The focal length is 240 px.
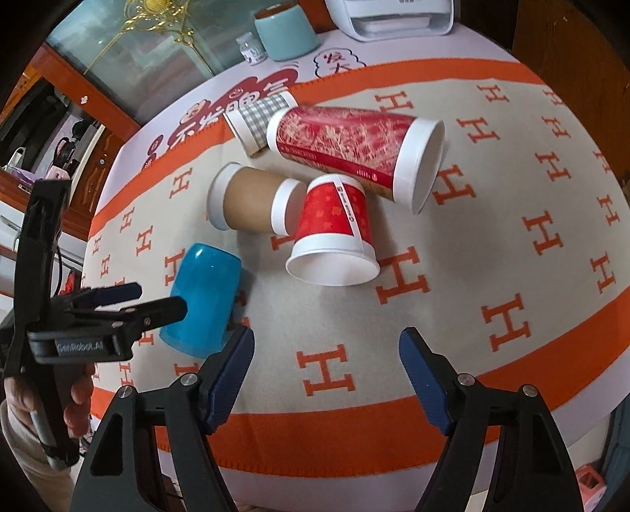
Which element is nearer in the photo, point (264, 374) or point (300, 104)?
point (264, 374)

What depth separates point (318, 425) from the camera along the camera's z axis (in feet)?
0.647

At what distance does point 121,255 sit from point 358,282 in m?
0.446

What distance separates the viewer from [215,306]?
21.0 centimetres

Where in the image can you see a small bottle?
(252, 49)

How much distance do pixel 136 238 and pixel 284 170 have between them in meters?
0.307

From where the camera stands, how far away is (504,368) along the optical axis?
165mm

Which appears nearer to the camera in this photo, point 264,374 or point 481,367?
point 481,367

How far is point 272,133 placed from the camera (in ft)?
0.743

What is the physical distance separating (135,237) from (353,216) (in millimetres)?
406

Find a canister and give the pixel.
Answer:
(285, 28)

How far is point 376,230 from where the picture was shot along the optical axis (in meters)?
0.230

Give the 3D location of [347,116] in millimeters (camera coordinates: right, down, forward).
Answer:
(19, -135, 180)

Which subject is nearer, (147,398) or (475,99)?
(147,398)

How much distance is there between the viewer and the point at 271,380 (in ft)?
0.721

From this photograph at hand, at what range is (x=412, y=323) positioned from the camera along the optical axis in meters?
0.201

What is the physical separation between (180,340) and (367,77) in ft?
1.450

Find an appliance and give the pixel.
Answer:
(393, 15)

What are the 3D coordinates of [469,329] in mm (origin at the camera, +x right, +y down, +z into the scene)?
(130, 53, 185)

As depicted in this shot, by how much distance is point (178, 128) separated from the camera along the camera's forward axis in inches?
16.15
